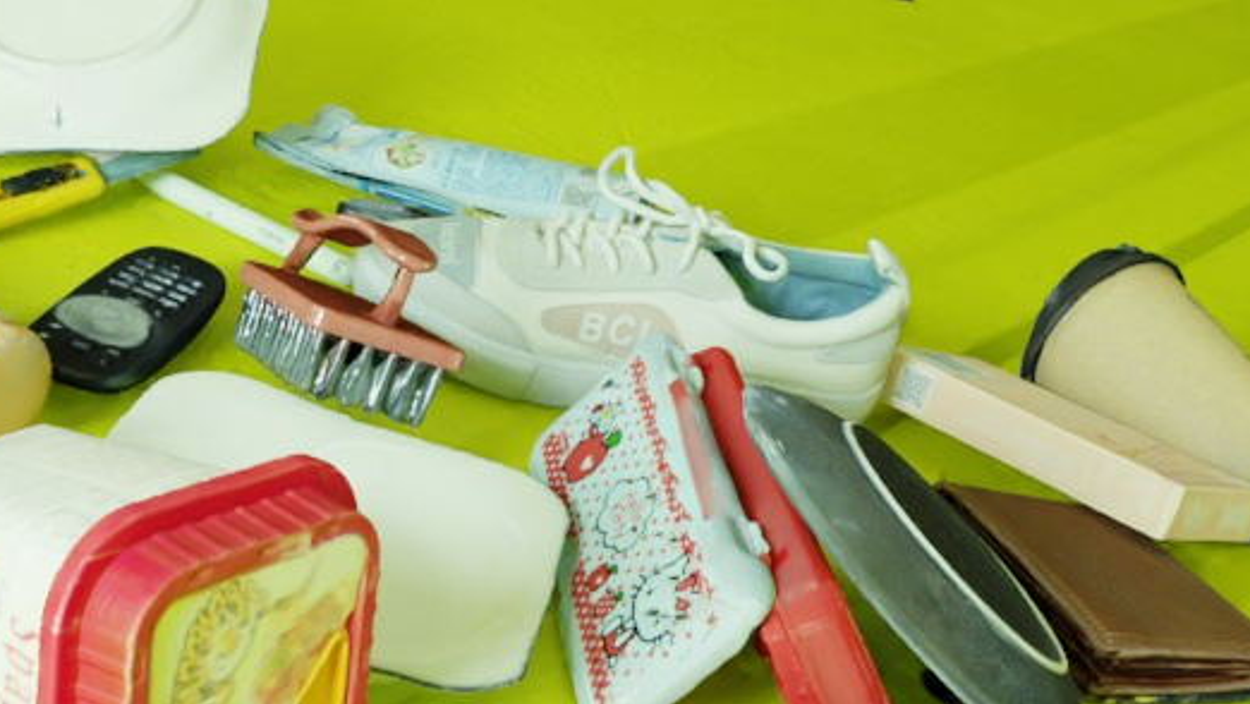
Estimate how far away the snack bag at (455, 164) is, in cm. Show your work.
Opposite edges: (268, 130), (613, 214)
Actual size across the view ~ 17.5 cm
Size in pixels = sqrt((613 - 268)**2 + (214 - 130)**2) = 355 px
Focal length ~ 2200 px
Distance from the camera = focal length * actual size / size in pixels = 2200 * 17.5 / 355 = 108.5 cm
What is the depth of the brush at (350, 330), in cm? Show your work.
Opposite edges: (239, 346), (458, 348)
Actual size across the view ~ 8.6 cm
Size in pixels = sqrt((458 - 239)**2 + (348 - 346)**2) = 219 px
Distance from the camera = focal length * actual size / size in pixels = 2200 * 8.6 / 219 = 86.4 cm
